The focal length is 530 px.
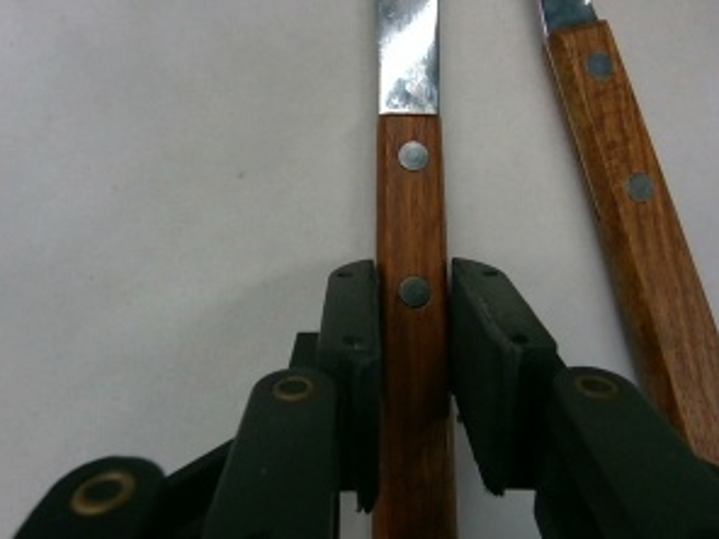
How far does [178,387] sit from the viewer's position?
0.107 m

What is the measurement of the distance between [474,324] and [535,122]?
0.060 meters

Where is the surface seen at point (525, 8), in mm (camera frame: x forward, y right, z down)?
(120, 38, -60)

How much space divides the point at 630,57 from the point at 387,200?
0.240 feet

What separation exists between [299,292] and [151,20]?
6.9 centimetres

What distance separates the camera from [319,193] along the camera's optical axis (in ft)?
0.371

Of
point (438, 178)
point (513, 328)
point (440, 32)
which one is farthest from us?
point (440, 32)

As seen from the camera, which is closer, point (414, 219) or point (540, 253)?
point (414, 219)

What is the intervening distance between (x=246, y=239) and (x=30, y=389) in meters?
0.052

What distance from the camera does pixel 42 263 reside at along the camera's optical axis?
0.109 metres

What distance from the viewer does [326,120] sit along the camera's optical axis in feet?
0.377

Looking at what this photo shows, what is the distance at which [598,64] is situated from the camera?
10.9cm

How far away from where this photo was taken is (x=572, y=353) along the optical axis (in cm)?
11.1

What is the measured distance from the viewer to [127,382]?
107 mm

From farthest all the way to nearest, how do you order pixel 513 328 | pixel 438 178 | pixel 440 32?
pixel 440 32, pixel 438 178, pixel 513 328

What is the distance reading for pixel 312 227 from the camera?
0.112 m

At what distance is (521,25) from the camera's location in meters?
0.119

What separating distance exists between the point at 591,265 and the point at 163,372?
0.304ft

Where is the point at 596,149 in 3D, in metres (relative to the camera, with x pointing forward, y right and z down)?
(0.106, 0.048, -0.025)

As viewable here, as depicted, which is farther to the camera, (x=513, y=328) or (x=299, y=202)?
(x=299, y=202)

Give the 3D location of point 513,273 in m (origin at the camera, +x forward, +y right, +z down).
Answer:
(0.112, 0.033, 0.001)
